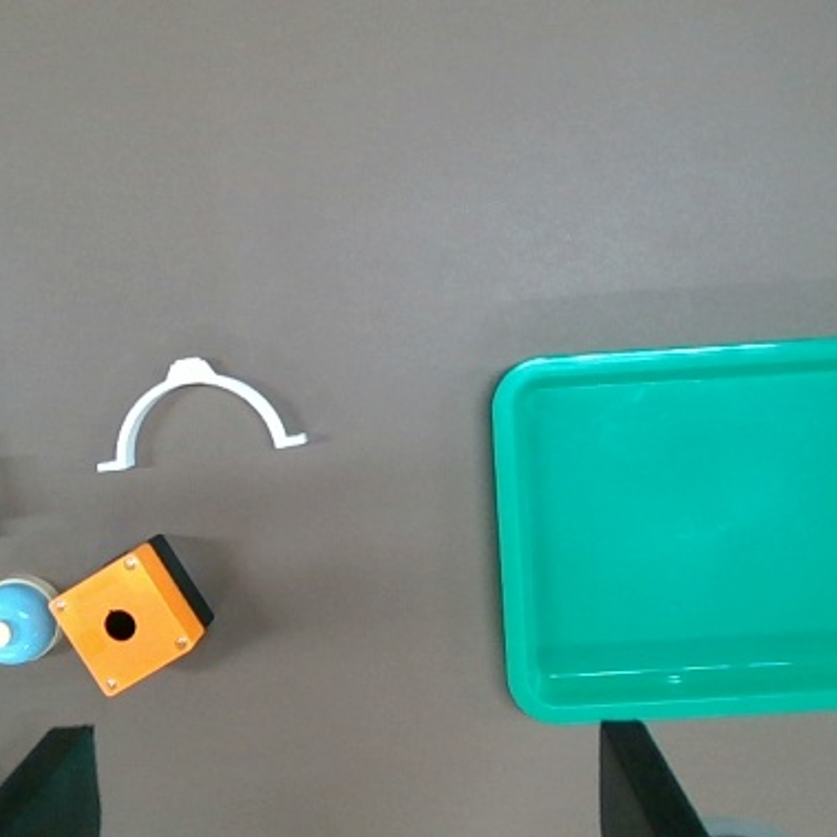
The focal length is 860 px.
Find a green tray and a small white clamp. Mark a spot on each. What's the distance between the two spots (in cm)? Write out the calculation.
Green tray: pixel (740, 524), depth ≈ 61.8 cm
Small white clamp: pixel (191, 369), depth ≈ 60.6 cm
Gap across the image ≈ 41.0 cm
Depth gap = 61.8 - 60.6 = 1.2 cm
Distance = sqrt(gap across the image^2 + depth gap^2) = sqrt(41.0^2 + 1.2^2) = 41.0 cm
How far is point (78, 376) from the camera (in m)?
0.62
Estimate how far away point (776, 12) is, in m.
0.58
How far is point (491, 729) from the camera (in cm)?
64.2
